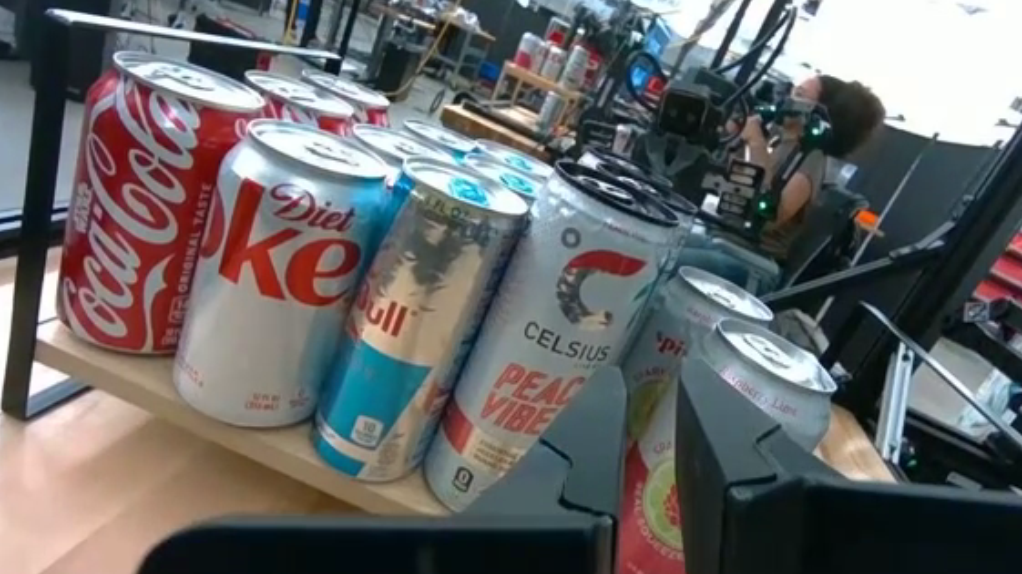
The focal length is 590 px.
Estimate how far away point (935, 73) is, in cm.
441.2
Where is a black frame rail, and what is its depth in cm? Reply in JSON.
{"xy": [24, 405], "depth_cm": 26.4}
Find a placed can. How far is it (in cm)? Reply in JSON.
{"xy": [170, 113], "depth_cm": 22.5}
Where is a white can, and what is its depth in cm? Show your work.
Position in the image: (773, 370)
Endpoints: (719, 324), (830, 422)
Size in the image = √((830 - 719)² + (422 - 324)²) = 148 px
Actual size ≈ 6.0 cm
Distance from the camera = focal length · actual size / size in the image = 590 · 6.0 / 148 = 23.9 cm
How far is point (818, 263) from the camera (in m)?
2.16
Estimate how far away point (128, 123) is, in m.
0.22
